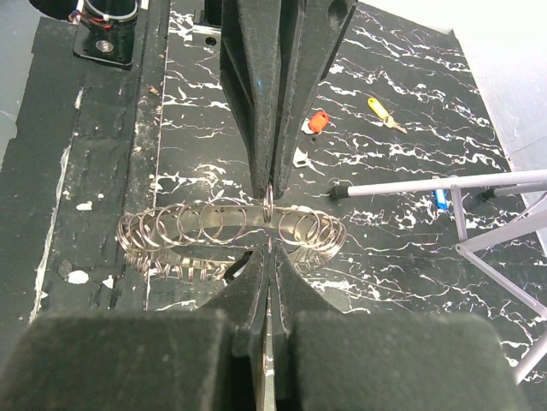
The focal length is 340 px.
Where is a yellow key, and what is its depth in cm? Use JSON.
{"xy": [374, 104], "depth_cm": 60.9}
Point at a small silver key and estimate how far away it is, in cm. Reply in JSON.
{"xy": [390, 123], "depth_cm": 60.7}
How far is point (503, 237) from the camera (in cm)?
44.0
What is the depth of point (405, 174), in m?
0.570
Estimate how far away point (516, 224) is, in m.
0.423
